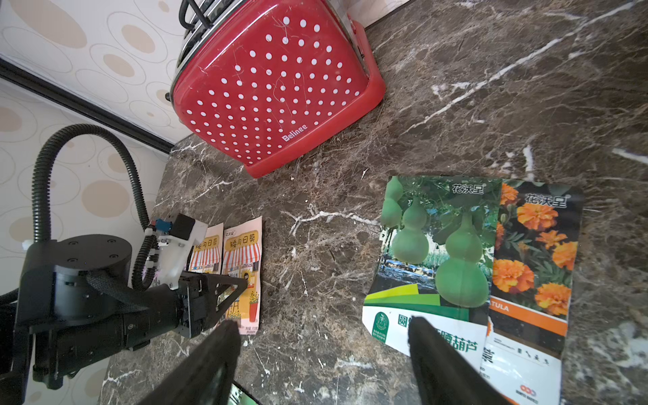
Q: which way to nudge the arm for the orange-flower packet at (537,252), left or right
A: Right.
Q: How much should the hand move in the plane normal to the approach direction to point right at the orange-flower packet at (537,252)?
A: 18 cm to the right, 4 cm down.
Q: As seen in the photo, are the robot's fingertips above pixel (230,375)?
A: Yes.
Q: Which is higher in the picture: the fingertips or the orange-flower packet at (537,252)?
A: The orange-flower packet at (537,252).
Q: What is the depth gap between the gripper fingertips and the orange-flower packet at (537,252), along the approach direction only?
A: 9 cm.
